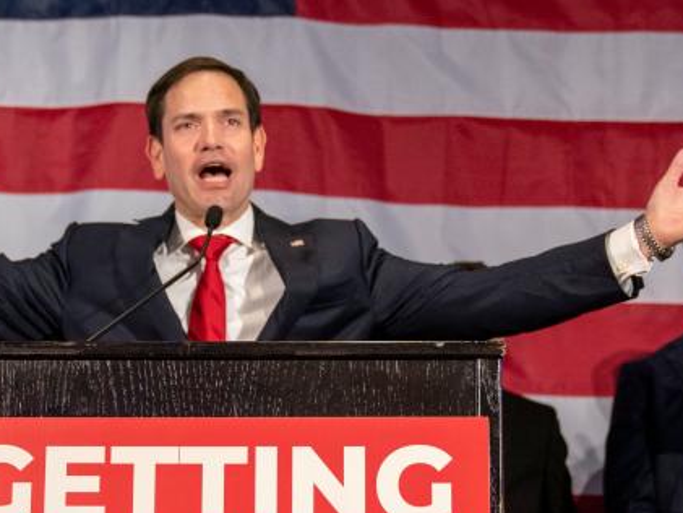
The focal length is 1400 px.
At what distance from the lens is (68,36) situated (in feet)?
12.6

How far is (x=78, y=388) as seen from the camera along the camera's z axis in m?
1.57

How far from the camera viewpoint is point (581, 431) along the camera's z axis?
364cm

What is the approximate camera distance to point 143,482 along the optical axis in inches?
60.4

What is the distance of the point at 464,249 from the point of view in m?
3.72

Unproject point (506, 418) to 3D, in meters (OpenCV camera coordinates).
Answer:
(0.39, 0.38, 3.30)

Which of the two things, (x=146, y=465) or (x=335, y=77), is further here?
(x=335, y=77)

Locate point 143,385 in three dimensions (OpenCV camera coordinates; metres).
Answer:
(-0.22, 0.14, 1.57)

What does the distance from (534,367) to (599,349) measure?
0.58ft

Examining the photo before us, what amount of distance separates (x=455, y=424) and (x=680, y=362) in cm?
186

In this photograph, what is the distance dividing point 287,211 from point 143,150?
0.42 meters

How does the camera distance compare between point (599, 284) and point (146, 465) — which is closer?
point (146, 465)

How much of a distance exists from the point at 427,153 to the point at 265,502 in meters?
2.33

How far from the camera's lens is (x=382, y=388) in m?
1.55

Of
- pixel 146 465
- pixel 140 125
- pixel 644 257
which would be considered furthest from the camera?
pixel 140 125

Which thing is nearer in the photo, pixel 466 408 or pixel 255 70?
pixel 466 408

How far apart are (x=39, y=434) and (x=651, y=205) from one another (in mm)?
960

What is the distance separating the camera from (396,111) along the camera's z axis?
3786 mm

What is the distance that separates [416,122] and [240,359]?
2279 millimetres

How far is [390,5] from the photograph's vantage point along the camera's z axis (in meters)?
3.83

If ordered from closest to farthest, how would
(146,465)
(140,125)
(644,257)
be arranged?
(146,465) → (644,257) → (140,125)

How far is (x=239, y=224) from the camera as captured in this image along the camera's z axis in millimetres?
2276

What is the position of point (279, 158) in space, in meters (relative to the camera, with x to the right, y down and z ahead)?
(-0.16, -0.26, 3.73)
